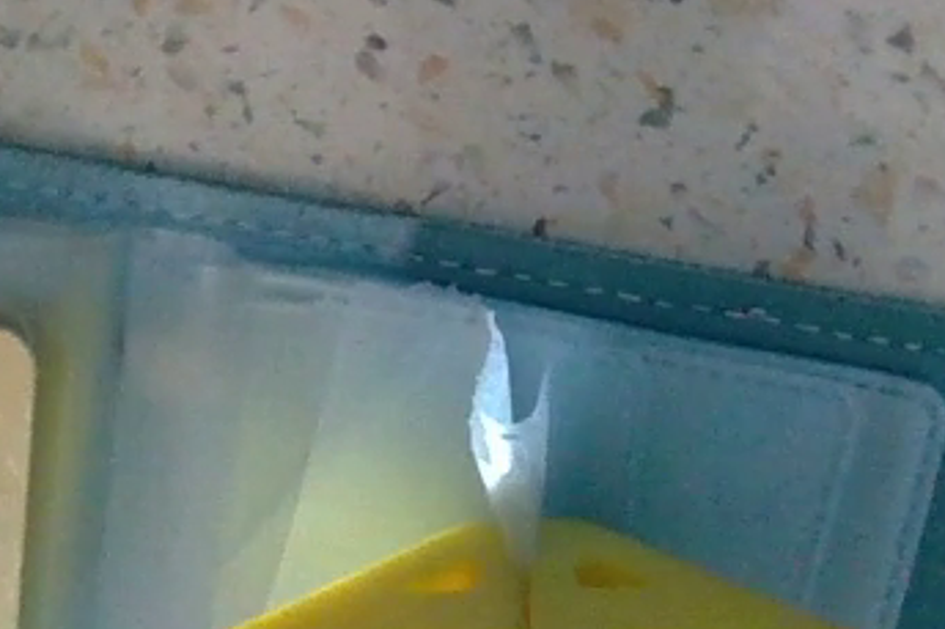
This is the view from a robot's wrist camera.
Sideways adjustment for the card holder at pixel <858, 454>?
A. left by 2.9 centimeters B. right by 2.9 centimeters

B. right by 2.9 centimeters

